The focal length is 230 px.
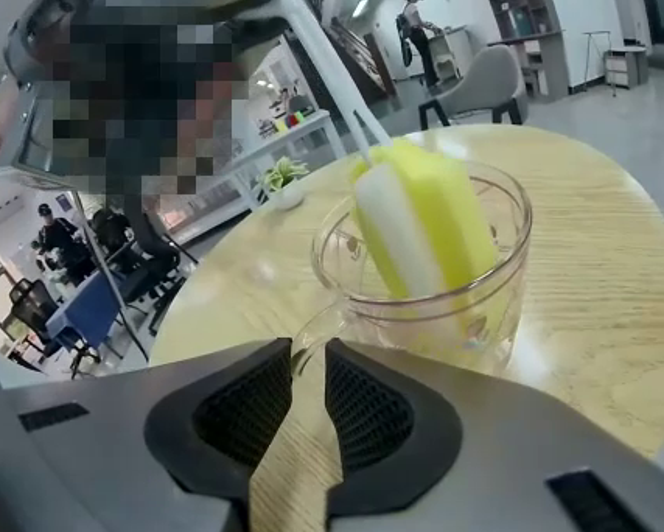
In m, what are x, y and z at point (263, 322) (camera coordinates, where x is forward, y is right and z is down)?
(0.216, -0.063, 0.054)

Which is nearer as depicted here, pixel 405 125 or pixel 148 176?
pixel 148 176

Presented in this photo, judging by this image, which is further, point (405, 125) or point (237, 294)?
point (405, 125)

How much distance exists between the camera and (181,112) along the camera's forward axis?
9.4cm

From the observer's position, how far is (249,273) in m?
0.294

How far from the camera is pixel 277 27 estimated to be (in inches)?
3.08

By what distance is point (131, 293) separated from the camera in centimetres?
135.8

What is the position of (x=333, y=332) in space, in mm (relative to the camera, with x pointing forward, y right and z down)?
(172, 1, 48)

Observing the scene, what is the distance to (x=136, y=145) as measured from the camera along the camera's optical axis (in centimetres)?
9.6

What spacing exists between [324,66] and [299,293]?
0.613 ft

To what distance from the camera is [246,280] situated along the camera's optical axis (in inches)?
11.12

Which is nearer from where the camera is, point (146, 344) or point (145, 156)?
point (145, 156)

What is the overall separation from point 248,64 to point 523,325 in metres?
0.215

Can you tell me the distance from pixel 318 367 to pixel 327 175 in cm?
38.3

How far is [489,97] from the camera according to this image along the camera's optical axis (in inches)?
30.71

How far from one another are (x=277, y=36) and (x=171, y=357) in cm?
30.1

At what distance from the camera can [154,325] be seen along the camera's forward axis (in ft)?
5.249
